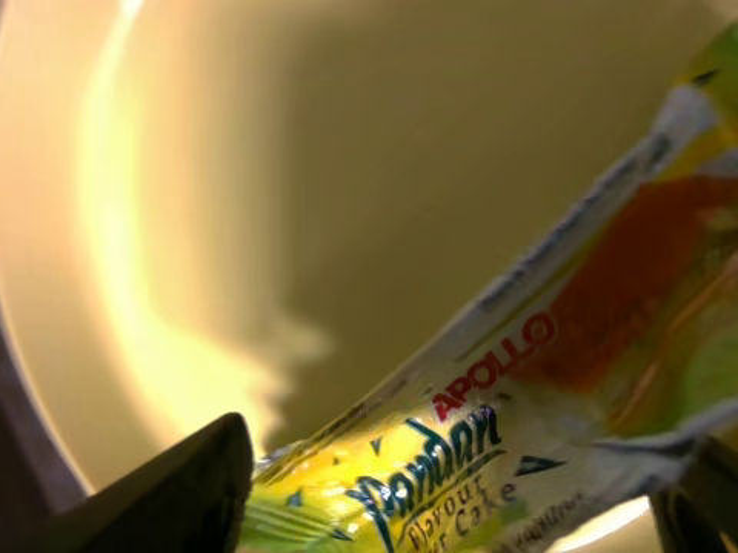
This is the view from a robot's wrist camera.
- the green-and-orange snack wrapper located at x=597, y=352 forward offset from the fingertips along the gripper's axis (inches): 0.4
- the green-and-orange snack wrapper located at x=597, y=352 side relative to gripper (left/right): right
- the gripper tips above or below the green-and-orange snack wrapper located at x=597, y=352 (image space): below
